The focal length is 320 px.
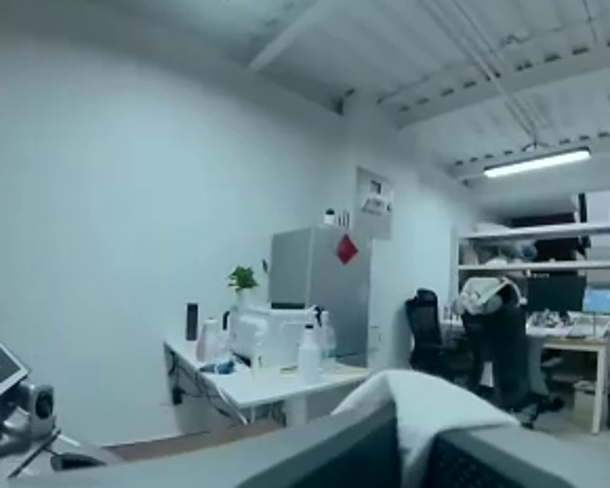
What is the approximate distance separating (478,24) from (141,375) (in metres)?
3.007

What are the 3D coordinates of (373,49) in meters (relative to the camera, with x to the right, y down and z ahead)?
(0.429, -1.461, 2.119)

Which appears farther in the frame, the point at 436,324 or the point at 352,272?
the point at 436,324

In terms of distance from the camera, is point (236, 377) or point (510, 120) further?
point (510, 120)

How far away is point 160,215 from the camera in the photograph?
194.6 cm

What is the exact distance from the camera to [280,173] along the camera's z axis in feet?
7.906

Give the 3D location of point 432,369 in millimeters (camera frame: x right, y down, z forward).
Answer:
(1043, 1093, 2420)

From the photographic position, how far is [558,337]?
6.129 feet

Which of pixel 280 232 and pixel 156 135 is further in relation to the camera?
pixel 280 232

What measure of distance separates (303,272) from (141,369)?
112.2cm

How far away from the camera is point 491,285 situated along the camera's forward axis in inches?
61.01

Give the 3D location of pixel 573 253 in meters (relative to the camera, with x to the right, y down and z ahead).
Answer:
(3.805, 0.115, 3.425)

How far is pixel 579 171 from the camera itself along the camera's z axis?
2.758m

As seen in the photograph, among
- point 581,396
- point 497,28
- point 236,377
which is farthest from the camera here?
point 581,396

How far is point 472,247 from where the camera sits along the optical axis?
3520 millimetres

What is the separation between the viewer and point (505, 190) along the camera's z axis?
142.49 inches

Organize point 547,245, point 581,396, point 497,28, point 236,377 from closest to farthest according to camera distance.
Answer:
point 236,377, point 497,28, point 581,396, point 547,245

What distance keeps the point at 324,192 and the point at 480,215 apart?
290.9cm

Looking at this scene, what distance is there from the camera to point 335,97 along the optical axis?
274.0cm

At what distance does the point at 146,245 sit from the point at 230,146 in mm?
844

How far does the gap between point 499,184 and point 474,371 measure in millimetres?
3021

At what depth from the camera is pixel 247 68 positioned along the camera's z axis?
2287 mm

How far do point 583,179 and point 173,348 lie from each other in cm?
430.6
